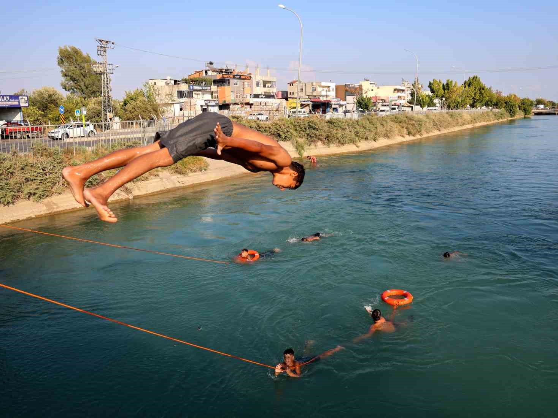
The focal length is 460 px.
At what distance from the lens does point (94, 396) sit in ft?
29.0

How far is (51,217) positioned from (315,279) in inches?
581

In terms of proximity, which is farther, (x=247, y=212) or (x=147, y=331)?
(x=247, y=212)

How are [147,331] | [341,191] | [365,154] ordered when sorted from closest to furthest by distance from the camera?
[147,331]
[341,191]
[365,154]

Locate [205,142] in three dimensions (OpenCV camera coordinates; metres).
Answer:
(-0.99, -0.90, 6.15)

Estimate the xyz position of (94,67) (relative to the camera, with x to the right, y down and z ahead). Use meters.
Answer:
(-21.66, -16.67, 53.62)

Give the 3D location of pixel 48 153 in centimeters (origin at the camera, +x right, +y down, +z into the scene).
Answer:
(-1234, -296, 2436)

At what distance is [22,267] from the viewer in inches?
624

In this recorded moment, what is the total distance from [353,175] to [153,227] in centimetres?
1764

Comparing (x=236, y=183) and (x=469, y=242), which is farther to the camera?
(x=236, y=183)

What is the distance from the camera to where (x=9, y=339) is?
11.1 metres

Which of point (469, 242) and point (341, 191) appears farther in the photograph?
point (341, 191)

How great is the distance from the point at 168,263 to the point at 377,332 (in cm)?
802

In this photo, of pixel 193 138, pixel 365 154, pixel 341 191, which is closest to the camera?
pixel 193 138

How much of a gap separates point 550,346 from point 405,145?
4875cm

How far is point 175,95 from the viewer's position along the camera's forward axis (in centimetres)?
7883

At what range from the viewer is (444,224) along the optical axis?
797 inches

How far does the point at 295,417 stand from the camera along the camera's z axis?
8187mm

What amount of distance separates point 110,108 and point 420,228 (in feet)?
152

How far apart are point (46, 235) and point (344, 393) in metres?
15.7

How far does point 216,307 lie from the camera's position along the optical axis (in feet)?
40.7

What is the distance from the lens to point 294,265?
50.5 feet

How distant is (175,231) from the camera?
1966cm
